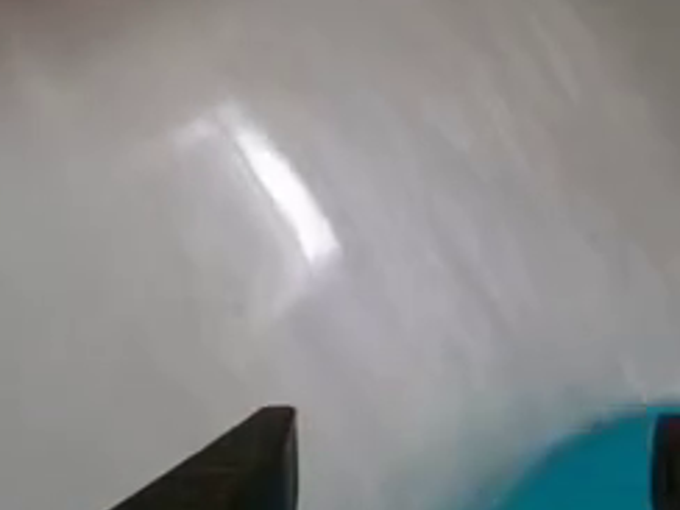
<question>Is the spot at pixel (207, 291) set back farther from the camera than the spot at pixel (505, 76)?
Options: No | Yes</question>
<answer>No</answer>
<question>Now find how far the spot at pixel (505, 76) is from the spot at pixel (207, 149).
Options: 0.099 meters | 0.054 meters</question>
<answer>0.099 meters</answer>
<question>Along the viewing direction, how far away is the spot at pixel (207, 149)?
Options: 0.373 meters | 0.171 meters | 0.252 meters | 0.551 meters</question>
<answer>0.252 meters</answer>
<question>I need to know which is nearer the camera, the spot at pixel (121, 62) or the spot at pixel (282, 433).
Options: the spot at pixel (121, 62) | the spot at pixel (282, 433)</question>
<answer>the spot at pixel (282, 433)</answer>
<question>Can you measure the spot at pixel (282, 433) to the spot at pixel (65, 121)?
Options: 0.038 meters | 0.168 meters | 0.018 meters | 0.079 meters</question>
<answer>0.168 meters</answer>
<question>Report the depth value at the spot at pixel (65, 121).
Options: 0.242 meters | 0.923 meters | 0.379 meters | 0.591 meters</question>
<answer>0.242 meters</answer>
